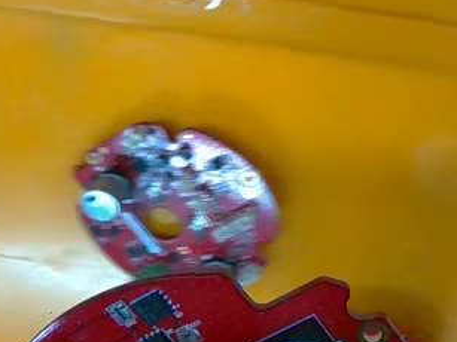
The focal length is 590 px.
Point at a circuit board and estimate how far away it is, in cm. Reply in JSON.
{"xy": [143, 198], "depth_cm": 26.1}
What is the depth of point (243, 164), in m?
0.249
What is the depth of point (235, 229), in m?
0.261
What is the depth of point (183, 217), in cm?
26.3
